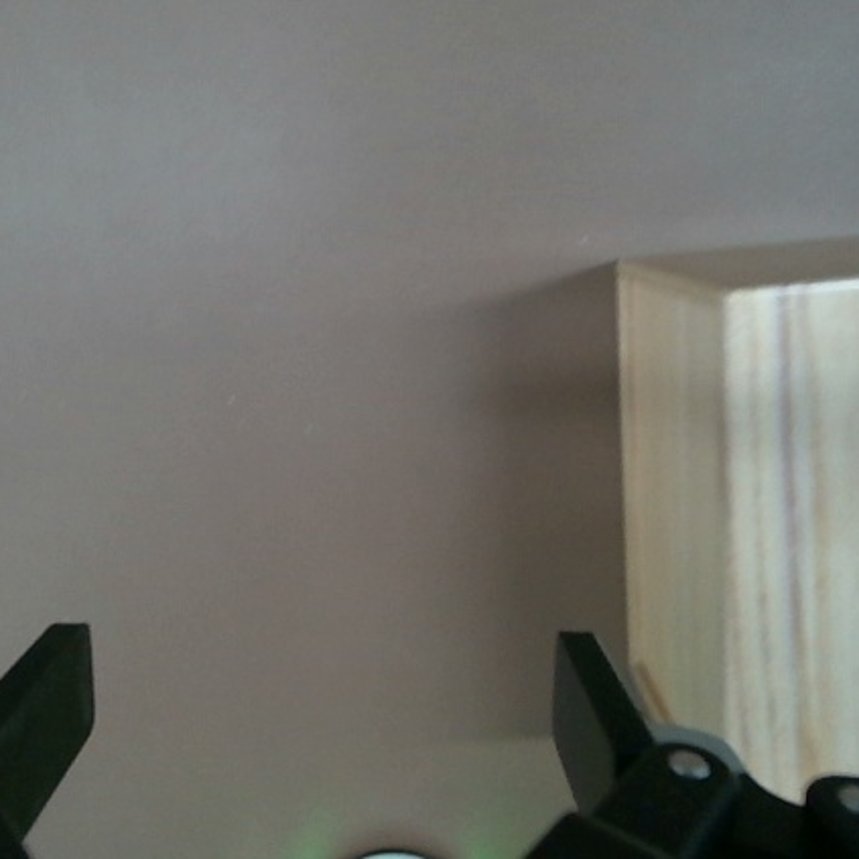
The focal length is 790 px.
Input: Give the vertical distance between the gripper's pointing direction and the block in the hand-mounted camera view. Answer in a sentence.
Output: Measured in the wrist cam image, the block's vertical distance from the end effector's aim line is 0.036 m up.
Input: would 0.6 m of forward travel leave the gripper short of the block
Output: No.
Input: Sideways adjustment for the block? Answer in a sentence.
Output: The lateral move that lines the hand up with the block is 0.239 m right.
